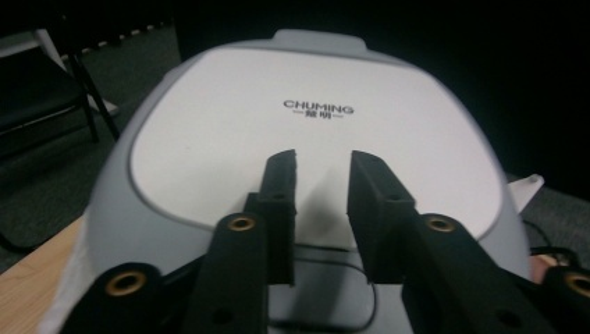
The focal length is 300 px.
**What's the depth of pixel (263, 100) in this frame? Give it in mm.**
~159mm

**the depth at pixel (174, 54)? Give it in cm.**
~188.1cm

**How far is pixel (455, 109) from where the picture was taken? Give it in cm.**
~17.3cm

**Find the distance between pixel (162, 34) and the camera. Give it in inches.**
~81.6in

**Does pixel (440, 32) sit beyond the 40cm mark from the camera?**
yes

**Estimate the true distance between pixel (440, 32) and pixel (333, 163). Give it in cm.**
~104.2cm

